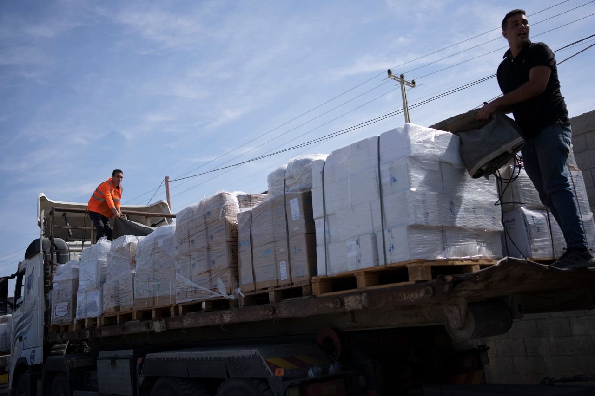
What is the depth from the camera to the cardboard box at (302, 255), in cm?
414.8
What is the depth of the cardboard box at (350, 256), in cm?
369.3
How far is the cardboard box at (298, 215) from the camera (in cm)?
425.0
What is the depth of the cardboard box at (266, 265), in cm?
443.4
